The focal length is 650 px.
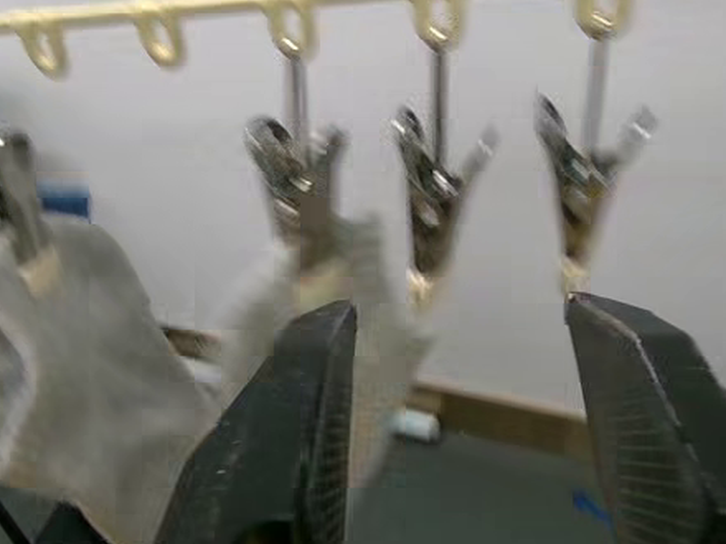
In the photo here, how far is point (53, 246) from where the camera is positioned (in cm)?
22.3

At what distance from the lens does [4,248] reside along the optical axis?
0.21 m

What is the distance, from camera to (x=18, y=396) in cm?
20.7

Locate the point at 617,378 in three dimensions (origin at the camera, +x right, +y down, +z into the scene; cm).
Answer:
(3.3, 1.4, 8.2)

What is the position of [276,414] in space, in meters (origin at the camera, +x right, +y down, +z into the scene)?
(-0.009, 0.016, 0.072)

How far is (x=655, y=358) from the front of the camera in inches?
2.94

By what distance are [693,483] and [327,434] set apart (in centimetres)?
3.8

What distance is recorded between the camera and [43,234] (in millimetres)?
219

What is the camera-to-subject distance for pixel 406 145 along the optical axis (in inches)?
6.97

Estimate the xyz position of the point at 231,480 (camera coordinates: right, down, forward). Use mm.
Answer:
(-13, 21, 65)

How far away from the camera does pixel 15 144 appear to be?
20.7cm

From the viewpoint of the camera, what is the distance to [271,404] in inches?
2.89

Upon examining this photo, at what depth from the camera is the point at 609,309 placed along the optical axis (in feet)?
0.30
